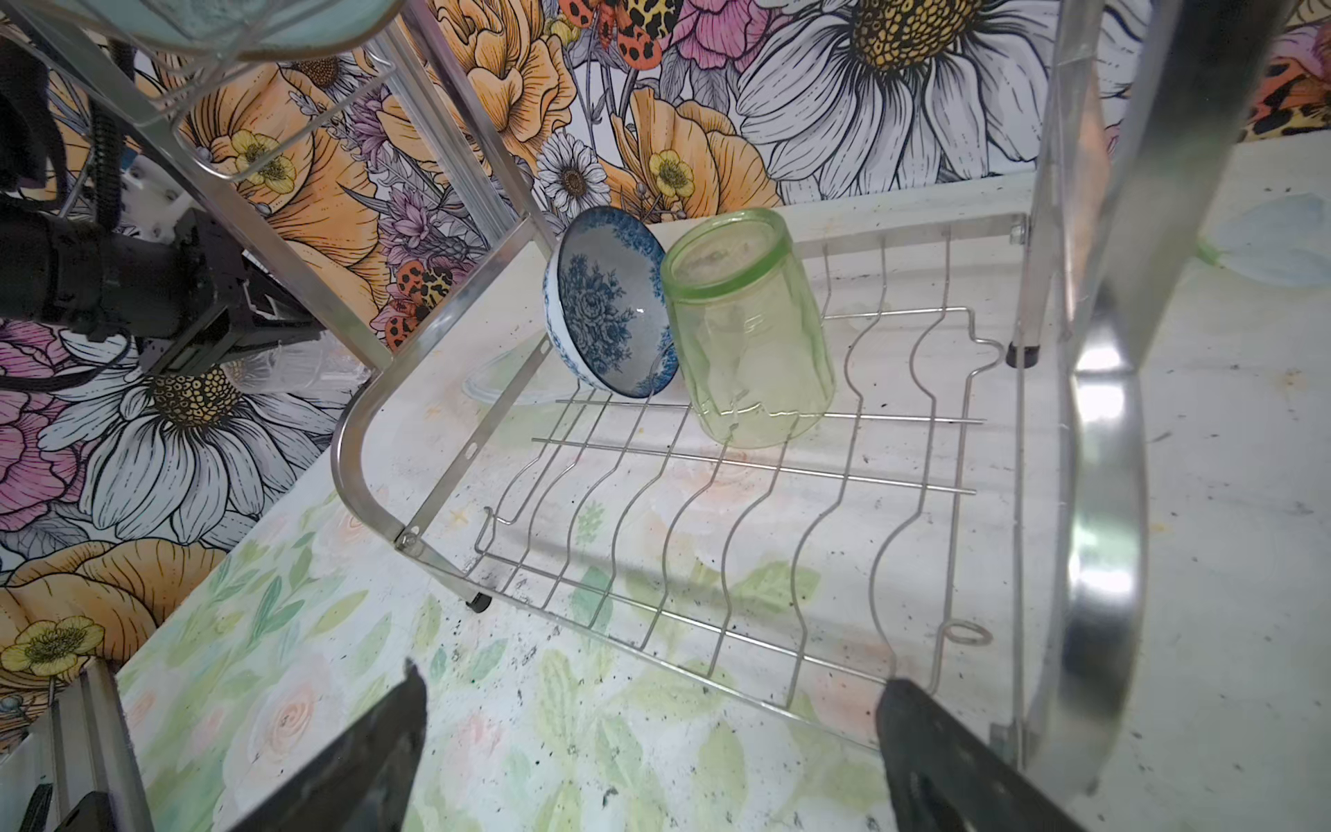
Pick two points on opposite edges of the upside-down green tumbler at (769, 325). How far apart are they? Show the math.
Real size ~ 7.1 cm
Edges: (676, 348), (820, 313)
Size in pixels = sqrt((820 - 676)**2 + (348 - 313)**2) = 148 px
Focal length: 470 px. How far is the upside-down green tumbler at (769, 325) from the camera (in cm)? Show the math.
Distance from the camera = focal length * real size / size in pixels = 470 * 7.1 / 148 = 22.5 cm
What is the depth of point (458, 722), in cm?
29.0
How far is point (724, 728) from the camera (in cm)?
23.0
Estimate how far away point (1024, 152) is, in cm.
40.5
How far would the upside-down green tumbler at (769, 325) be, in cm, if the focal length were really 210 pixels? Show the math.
Distance from the camera = focal length * real size / size in pixels = 210 * 7.1 / 148 = 10.1 cm
